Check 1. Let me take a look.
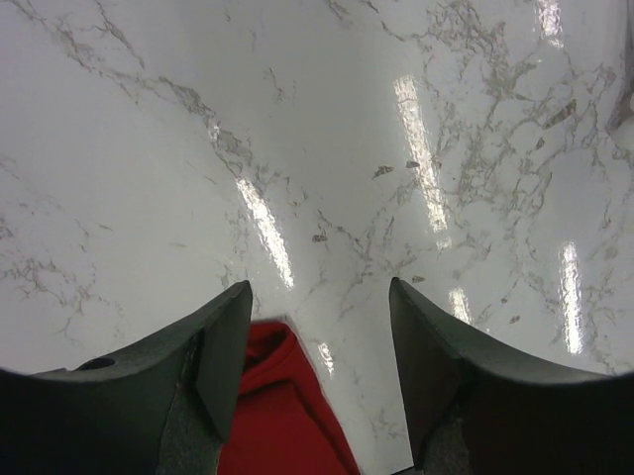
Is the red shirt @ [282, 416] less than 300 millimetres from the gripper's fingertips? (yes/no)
Yes

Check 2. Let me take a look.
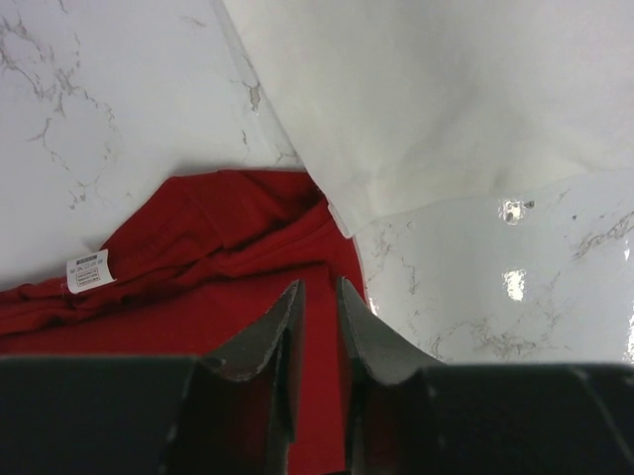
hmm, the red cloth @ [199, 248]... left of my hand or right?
Left

